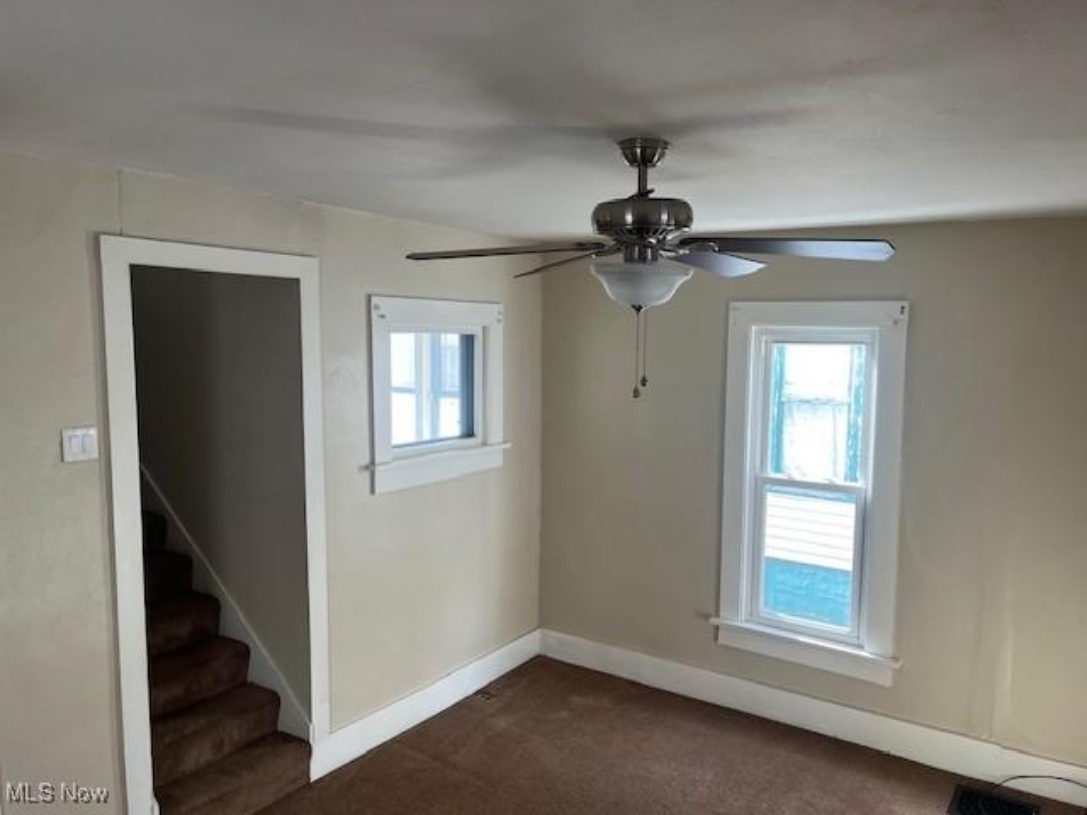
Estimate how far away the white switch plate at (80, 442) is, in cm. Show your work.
Edge pixels: (61, 444), (98, 444)
Actual size ≈ 12.0 cm
Apparent size = 98 - 61 = 37 px
Focal length ≈ 790 px
Distance from the camera = focal length · actual size / apparent size = 790 · 12.0 / 37 = 256.2 cm
